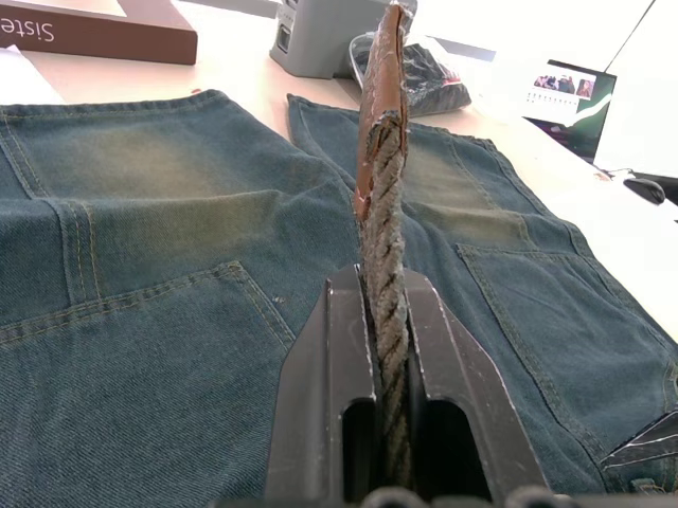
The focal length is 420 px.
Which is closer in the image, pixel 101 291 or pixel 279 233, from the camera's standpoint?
pixel 101 291

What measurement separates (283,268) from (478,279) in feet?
0.480

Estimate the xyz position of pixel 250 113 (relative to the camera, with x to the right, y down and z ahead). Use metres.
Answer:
(-0.084, -0.133, 0.398)

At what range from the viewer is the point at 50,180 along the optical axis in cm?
24.7

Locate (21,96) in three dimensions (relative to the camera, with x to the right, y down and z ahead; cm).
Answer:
(-23.5, -11.6, 30.8)

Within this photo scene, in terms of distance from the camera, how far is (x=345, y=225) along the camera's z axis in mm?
289

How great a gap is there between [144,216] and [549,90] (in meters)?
1.045

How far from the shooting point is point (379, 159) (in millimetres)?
74

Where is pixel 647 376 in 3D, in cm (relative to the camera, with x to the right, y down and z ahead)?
(21.2, 8.5, 28.3)

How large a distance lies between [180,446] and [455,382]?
0.146 metres

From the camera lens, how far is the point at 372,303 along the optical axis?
70 millimetres

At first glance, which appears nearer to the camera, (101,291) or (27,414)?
(27,414)

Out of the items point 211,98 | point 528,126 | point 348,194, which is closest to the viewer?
point 348,194

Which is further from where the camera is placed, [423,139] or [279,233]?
[423,139]

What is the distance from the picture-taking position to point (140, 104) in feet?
1.104

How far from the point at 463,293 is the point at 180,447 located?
0.654 feet

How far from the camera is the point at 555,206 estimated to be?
476mm

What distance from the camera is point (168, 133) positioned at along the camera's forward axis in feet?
1.055

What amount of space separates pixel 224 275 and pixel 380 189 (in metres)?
0.181

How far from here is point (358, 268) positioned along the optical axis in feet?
0.272

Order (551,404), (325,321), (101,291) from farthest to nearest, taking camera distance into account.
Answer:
(551,404) → (101,291) → (325,321)

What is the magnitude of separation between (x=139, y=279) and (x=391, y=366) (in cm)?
18.7

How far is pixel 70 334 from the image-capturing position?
18.6cm
